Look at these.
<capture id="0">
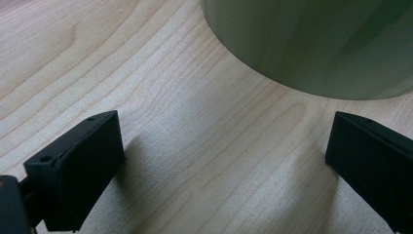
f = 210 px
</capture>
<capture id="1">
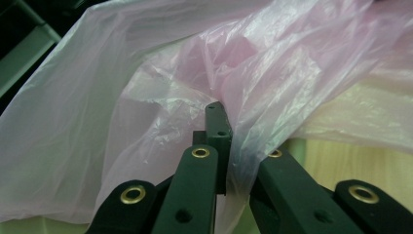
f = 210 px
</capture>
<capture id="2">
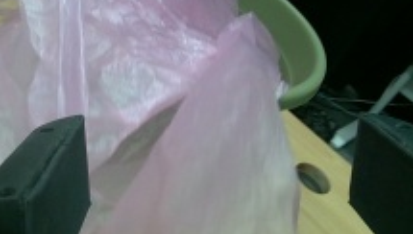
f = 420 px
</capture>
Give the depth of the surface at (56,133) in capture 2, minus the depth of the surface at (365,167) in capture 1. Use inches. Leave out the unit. -7.1
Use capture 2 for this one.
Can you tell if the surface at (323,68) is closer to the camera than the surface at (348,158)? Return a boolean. true
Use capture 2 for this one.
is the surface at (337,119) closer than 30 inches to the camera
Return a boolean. false
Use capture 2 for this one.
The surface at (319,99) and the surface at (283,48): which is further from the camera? surface at (319,99)
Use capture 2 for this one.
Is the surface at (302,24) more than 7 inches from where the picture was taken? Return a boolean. true
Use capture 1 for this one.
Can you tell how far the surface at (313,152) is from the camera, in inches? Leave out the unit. 11.5
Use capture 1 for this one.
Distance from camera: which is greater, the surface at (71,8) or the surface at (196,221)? surface at (71,8)
